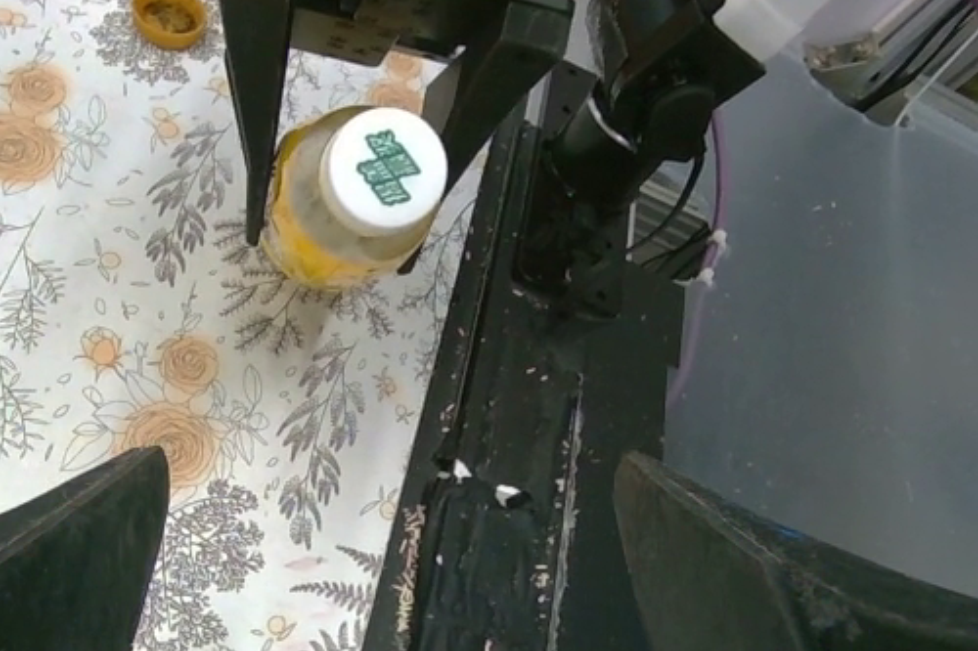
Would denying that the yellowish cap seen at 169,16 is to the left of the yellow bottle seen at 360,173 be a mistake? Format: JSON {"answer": "yes"}
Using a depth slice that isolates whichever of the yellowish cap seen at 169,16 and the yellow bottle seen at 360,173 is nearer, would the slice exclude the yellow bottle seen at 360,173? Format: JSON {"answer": "no"}
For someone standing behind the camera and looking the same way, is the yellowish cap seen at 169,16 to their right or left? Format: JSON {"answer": "left"}
